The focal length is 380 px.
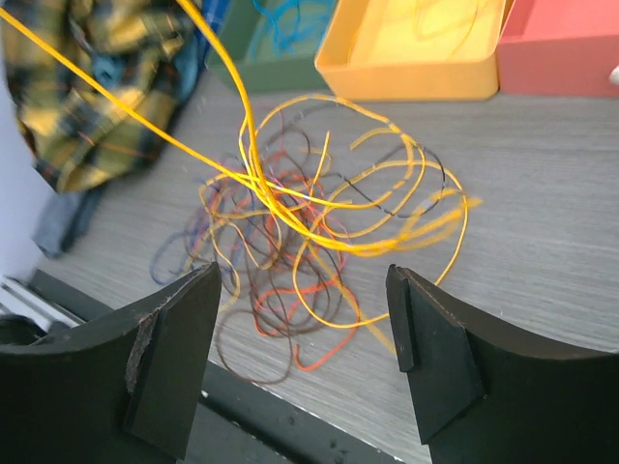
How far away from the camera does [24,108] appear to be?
1.868 feet

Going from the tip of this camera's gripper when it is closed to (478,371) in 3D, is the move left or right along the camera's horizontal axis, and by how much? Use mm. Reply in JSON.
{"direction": "right", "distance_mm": 36}

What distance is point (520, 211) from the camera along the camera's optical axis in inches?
12.41

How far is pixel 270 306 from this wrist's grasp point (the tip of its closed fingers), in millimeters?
255

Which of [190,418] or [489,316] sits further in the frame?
[190,418]

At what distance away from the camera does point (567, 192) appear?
30.3cm

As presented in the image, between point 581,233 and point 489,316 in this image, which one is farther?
point 581,233

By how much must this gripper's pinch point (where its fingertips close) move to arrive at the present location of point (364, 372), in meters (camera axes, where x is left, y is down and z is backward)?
(-0.049, 0.105, -0.181)

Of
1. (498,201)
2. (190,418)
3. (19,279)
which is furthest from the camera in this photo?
(19,279)

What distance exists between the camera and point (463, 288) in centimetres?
31.6

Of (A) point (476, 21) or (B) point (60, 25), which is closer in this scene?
(A) point (476, 21)

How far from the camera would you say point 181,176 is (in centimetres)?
54.1

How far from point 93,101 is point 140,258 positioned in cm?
23.7

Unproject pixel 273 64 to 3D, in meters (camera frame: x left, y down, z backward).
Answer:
(0.045, -0.199, -0.449)

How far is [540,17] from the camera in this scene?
1.183 feet

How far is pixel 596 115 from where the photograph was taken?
31.3 centimetres

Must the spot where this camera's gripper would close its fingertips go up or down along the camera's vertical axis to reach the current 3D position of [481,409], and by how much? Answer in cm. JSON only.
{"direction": "down", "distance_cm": 1.7}

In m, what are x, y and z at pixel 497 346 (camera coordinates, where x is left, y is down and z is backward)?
(-0.035, 0.022, -0.071)

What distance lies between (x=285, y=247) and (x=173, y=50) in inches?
14.03

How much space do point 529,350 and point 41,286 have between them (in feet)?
2.455

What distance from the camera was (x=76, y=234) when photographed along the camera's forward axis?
61.0 centimetres

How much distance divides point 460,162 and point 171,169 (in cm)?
40.3

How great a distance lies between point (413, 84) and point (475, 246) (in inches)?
6.74

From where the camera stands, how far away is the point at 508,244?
31.1 cm

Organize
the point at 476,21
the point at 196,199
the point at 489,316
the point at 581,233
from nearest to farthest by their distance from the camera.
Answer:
the point at 489,316 < the point at 581,233 < the point at 476,21 < the point at 196,199

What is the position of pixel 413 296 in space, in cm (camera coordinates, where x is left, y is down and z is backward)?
(-3.3, 2.1, -12.3)

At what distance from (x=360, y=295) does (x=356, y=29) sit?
12.80 inches
